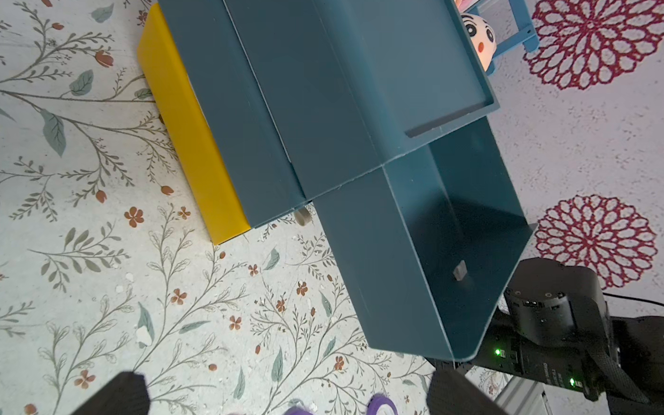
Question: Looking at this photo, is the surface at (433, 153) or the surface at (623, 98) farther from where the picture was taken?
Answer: That would be the surface at (623, 98).

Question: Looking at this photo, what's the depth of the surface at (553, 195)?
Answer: That's 710 millimeters.

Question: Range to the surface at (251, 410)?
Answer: Estimated at 295 millimeters.

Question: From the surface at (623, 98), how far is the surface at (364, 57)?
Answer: I get 689 millimeters.

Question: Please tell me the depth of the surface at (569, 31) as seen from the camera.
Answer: 667 millimeters from the camera.

